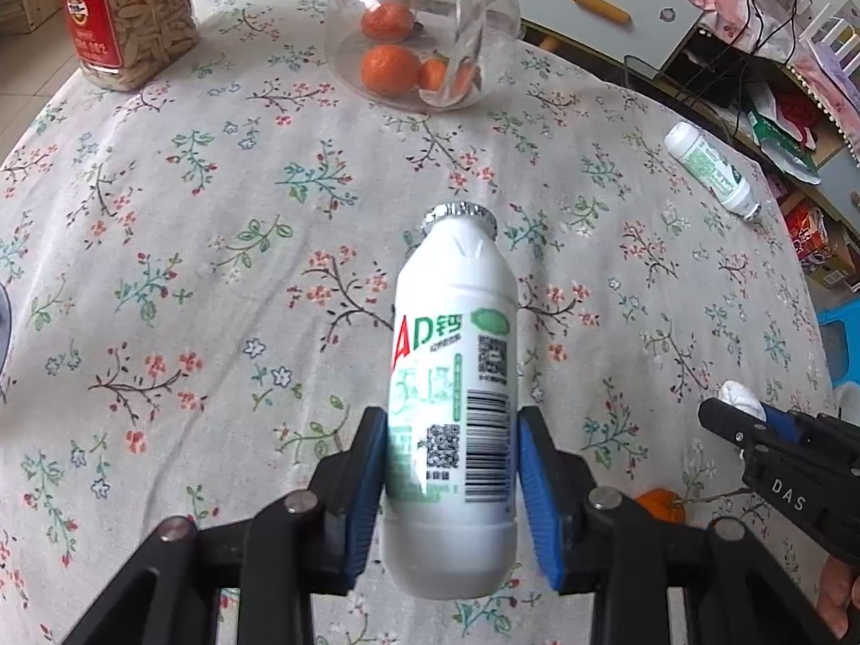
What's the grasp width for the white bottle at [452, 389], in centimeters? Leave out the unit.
3.3
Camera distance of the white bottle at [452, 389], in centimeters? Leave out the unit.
10.2
